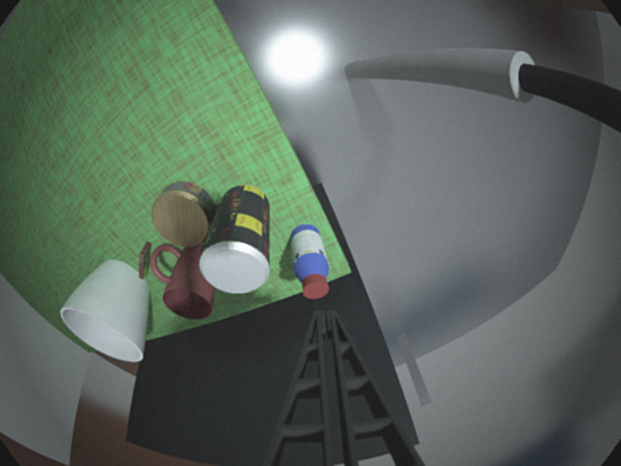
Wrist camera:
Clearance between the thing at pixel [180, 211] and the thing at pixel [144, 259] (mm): 56
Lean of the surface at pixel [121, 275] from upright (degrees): 14
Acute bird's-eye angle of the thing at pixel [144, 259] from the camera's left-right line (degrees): 59
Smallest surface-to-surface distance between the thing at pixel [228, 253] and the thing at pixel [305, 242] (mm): 44
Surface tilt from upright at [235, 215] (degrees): 0
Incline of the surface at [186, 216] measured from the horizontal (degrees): 0
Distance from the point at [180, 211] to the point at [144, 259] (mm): 121
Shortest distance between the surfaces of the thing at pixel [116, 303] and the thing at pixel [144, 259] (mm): 23
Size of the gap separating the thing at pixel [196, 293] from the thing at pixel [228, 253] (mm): 58
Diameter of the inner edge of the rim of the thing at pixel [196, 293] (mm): 69
